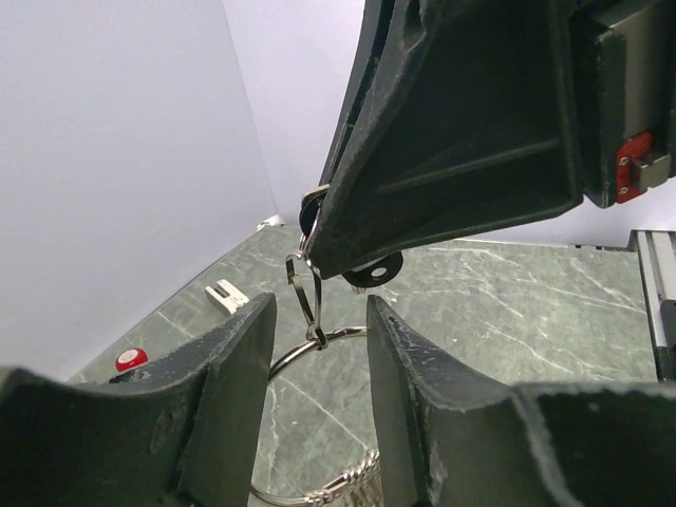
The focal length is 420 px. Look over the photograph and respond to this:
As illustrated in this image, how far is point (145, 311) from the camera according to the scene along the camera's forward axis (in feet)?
2.375

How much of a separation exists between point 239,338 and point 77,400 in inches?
2.31

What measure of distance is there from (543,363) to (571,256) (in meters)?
0.247

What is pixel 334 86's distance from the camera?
0.763 meters

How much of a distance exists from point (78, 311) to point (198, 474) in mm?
667

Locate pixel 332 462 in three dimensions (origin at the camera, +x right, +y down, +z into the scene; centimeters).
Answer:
(-0.5, 20.6, 41.2)

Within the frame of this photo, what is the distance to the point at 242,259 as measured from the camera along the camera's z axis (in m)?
0.821

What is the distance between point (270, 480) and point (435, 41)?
425 millimetres

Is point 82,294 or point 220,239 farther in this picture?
point 220,239

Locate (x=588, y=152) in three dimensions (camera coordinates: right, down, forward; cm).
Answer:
(6.0, -2.5, 9.8)

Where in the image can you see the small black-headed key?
(373, 273)

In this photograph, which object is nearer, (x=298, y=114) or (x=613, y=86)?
(x=613, y=86)

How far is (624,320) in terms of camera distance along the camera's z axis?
1.652ft

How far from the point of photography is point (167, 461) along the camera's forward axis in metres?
0.060

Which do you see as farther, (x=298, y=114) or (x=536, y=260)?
(x=298, y=114)

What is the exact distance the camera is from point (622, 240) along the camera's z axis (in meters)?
0.677

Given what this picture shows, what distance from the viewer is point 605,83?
0.081 metres

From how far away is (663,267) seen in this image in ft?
1.874

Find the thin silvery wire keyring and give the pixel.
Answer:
(317, 339)
